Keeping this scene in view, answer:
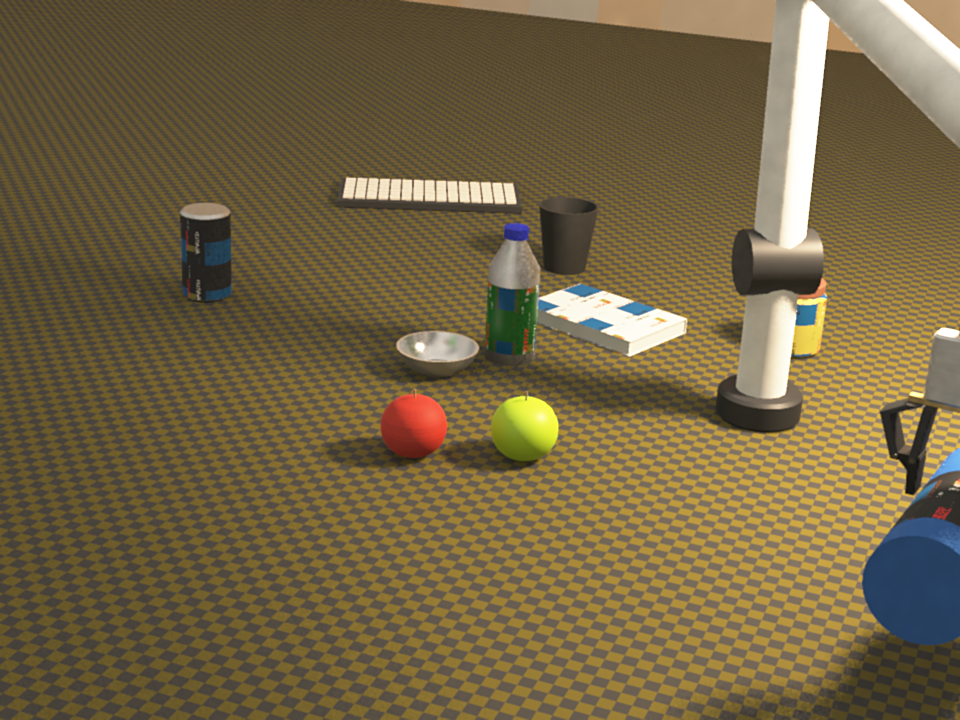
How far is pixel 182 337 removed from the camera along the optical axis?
1.925 meters

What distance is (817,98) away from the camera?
1.633m

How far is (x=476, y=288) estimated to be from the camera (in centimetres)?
214.4

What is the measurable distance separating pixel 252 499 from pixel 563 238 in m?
0.804

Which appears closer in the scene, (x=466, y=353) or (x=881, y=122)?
(x=466, y=353)

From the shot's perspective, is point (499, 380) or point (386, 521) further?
point (499, 380)

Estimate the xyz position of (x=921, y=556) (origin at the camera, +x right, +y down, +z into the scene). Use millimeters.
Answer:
(330, 147, 1139)

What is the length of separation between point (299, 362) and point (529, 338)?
285mm

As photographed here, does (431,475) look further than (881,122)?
No

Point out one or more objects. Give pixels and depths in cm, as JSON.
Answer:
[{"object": "can", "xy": [206, 252], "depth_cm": 201.2}, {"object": "bowl", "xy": [437, 352], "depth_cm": 189.2}]

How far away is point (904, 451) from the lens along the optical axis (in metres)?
1.282

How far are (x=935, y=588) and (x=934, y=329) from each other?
3.277 feet

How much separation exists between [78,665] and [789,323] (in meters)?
0.871

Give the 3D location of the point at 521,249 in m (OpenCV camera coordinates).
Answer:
(0.050, -0.134, 1.847)

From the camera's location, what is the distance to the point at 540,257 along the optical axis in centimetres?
228.4

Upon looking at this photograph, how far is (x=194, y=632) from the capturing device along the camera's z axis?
1306mm

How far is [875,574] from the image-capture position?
3.810ft

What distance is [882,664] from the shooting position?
1.309 m
